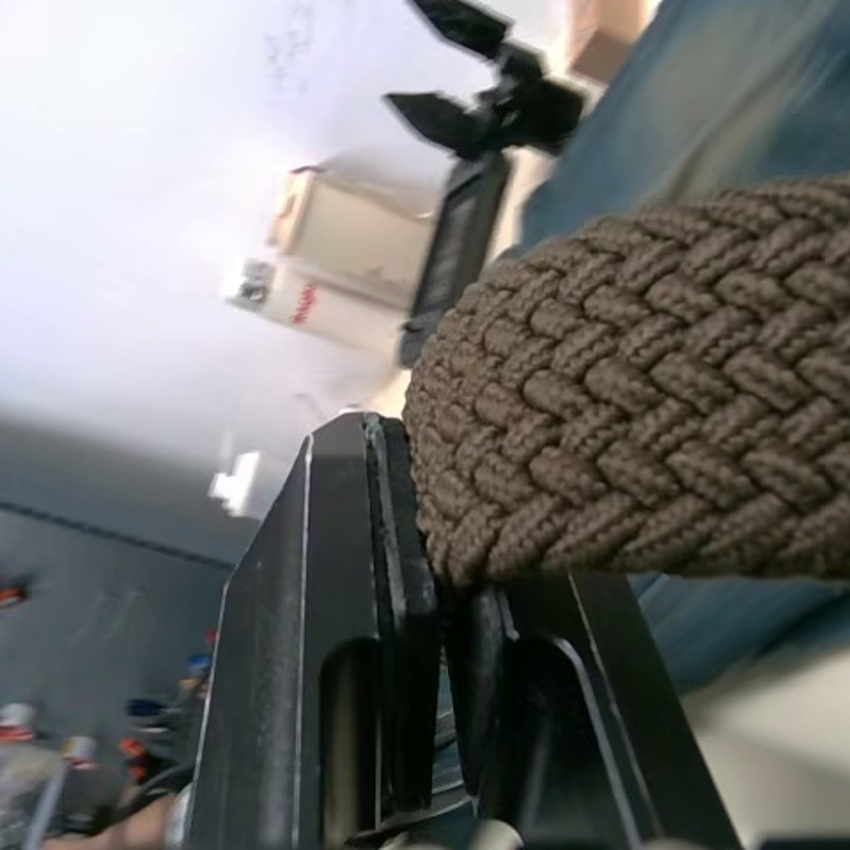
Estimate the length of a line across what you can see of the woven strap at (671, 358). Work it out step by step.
True span ≈ 3.1 cm
Edges: (671, 206), (671, 572)
Apparent span = 572 - 206 = 366 px
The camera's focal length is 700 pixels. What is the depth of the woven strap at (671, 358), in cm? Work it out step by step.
Depth = focal length × true span / apparent span = 700 × 3.1 / 366 = 5.9 cm
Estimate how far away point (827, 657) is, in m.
0.170
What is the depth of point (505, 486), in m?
0.059
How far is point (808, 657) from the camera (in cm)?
17.6
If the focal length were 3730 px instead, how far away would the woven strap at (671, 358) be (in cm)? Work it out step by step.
Depth = focal length × true span / apparent span = 3730 × 3.1 / 366 = 31.6 cm
